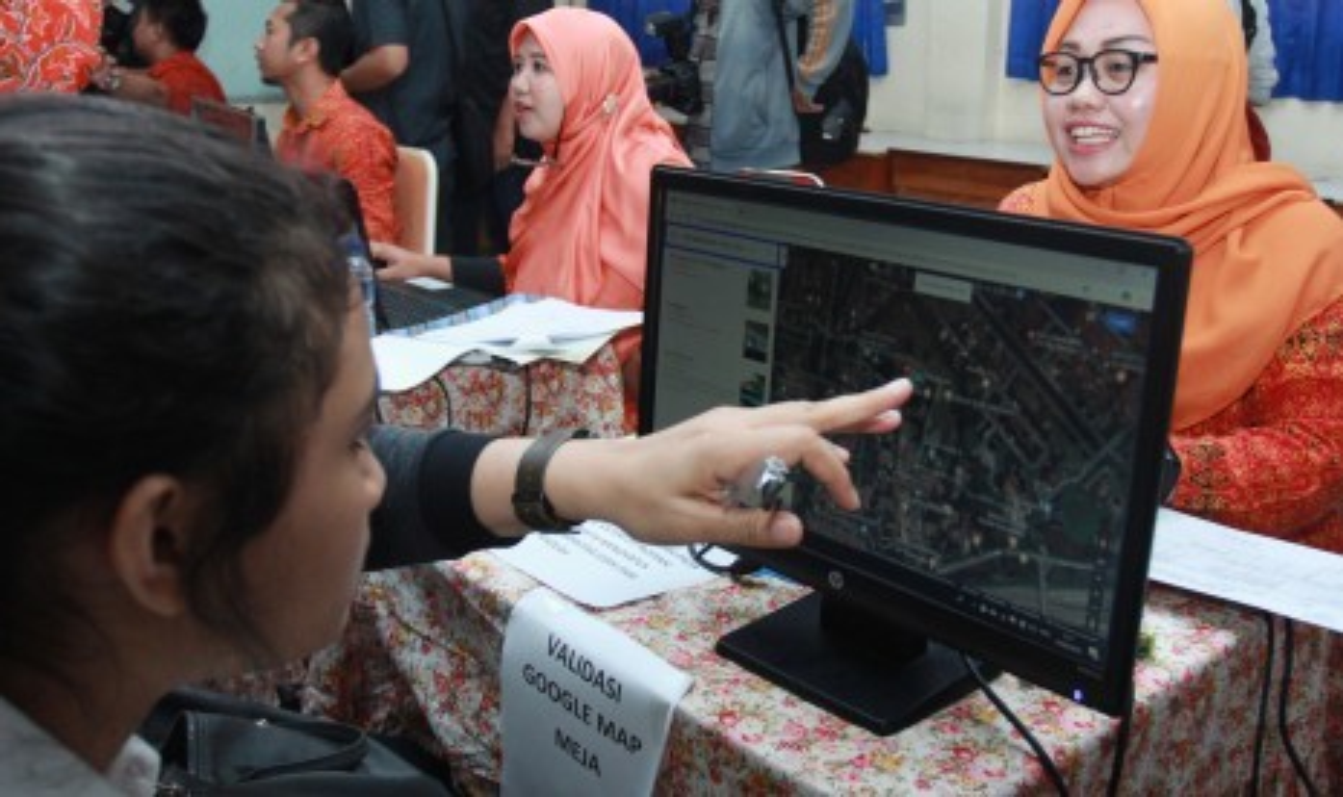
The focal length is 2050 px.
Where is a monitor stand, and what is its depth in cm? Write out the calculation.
Location: (850, 662)
Endpoints: (723, 636), (971, 691)
Apparent size = √((971 − 723)² + (691 − 636)²) = 254 px
Physical size ≈ 19.1 cm
Depth = focal length × physical size ÷ apparent size = 2050 × 19.1 ÷ 254 = 154.2 cm
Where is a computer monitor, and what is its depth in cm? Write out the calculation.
Location: (966, 446)
Endpoints: (752, 180), (1127, 700)
Apparent size = √((1127 − 752)² + (700 − 180)²) = 641 px
Physical size ≈ 45.2 cm
Depth = focal length × physical size ÷ apparent size = 2050 × 45.2 ÷ 641 = 144.6 cm
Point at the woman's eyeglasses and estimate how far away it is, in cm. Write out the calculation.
Location: (1101, 70)
Endpoints: (1041, 73), (1153, 62)
Apparent size = √((1153 − 1041)² + (73 − 62)²) = 113 px
Physical size ≈ 11.9 cm
Depth = focal length × physical size ÷ apparent size = 2050 × 11.9 ÷ 113 = 215.9 cm
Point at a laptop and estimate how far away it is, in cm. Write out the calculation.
Location: (408, 295)
Endpoints: (339, 180), (440, 319)
Apparent size = √((440 − 339)² + (319 − 180)²) = 172 px
Physical size ≈ 21.0 cm
Depth = focal length × physical size ÷ apparent size = 2050 × 21.0 ÷ 172 = 250.3 cm
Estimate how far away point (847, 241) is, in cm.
147.9
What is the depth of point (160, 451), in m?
1.073
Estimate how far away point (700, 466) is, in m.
1.431
